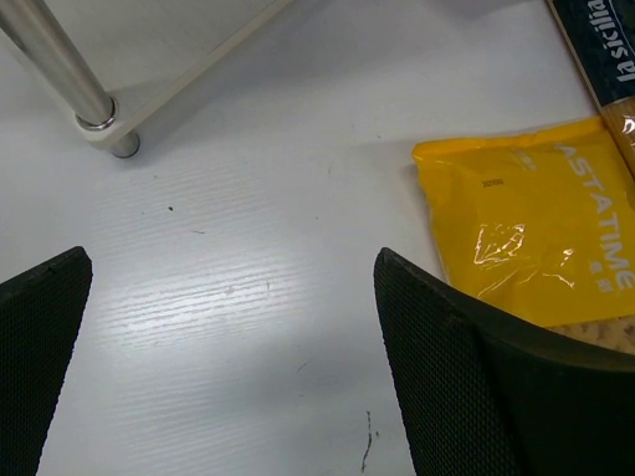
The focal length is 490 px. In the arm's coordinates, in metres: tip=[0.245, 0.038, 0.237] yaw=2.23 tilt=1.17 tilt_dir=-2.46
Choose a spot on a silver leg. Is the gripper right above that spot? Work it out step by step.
Silver leg: pixel (13, 13)
Going straight down, the gripper lands at: (254, 309)
Offset right in the picture: about -0.102 m
Offset up in the picture: about 0.116 m
Picture right, in the arm's axes = (cos(yaw), sin(yaw)) = (cos(2.23), sin(2.23)) = (-0.612, 0.790)
Picture up, in the arm's axes = (-sin(yaw), cos(yaw)) = (-0.790, -0.612)
Move = offset right * picture right + offset up * picture up = -0.102 * (-0.612, 0.790) + 0.116 * (-0.790, -0.612) = (-0.029, -0.152) m
New position = tip + move = (0.245, 0.038) + (-0.029, -0.152) = (0.216, -0.114) m
Length of the move = sqrt((-0.029)^2 + (-0.152)^2) = 0.155 m
Lined up (within 0.02 m)? 0.155 >= 0.02, so no
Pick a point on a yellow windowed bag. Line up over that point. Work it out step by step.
Yellow windowed bag: pixel (528, 221)
Going straight down, the gripper lands at: (254, 309)
Offset right in the picture: about 0.186 m
Offset up in the picture: about 0.054 m
Picture right, in the arm's axes = (cos(yaw), sin(yaw)) = (cos(2.23), sin(2.23)) = (-0.612, 0.790)
Picture up, in the arm's axes = (-sin(yaw), cos(yaw)) = (-0.790, -0.612)
Move = offset right * picture right + offset up * picture up = 0.186 * (-0.612, 0.790) + 0.054 * (-0.790, -0.612) = (-0.156, 0.114) m
New position = tip + move = (0.245, 0.038) + (-0.156, 0.114) = (0.089, 0.152) m
Length of the move = sqrt((-0.156)^2 + 0.114^2) = 0.193 m
Lined up already (within 0.02 m)? 0.193 >= 0.02, so no
